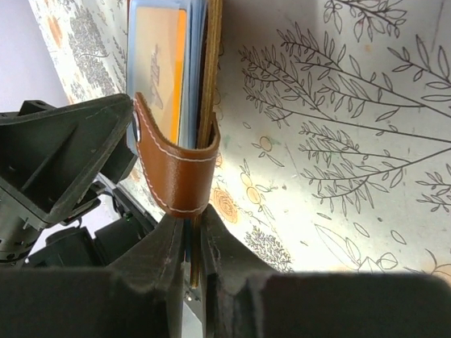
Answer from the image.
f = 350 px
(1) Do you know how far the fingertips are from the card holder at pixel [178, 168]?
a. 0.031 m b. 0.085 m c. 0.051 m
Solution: c.
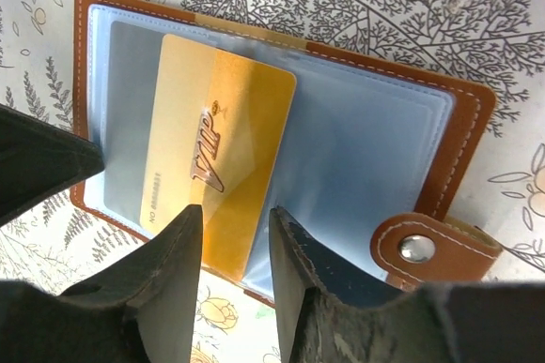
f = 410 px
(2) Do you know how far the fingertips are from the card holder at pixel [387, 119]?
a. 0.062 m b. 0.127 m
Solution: a.
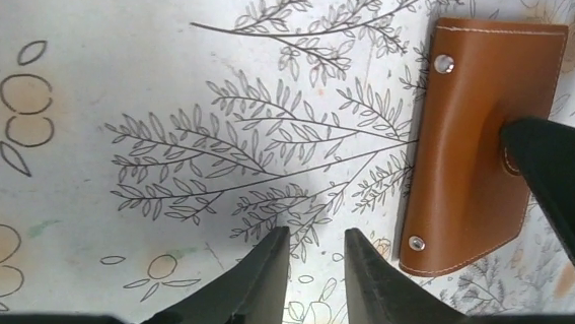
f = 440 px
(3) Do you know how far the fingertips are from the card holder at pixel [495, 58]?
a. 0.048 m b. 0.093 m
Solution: b.
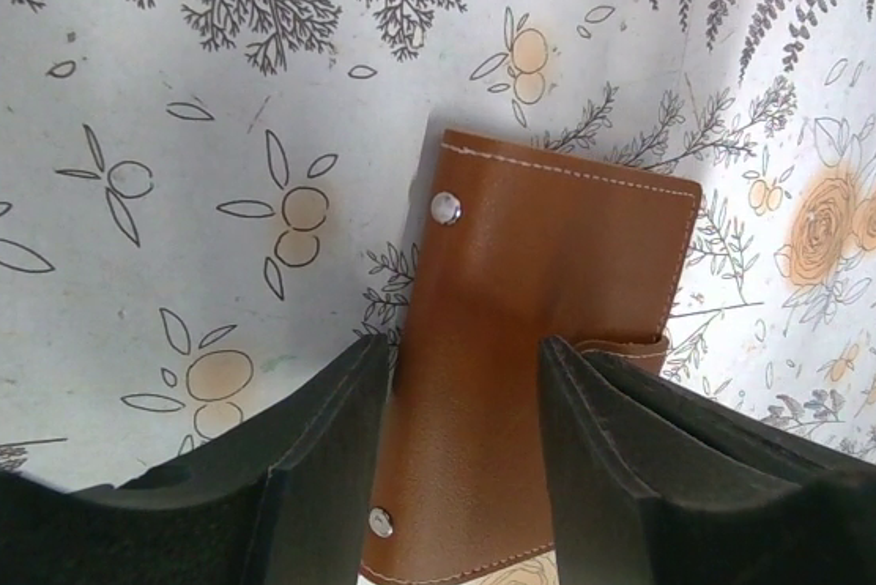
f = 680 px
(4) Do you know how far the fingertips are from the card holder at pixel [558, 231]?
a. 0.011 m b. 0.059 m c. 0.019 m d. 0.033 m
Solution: d.
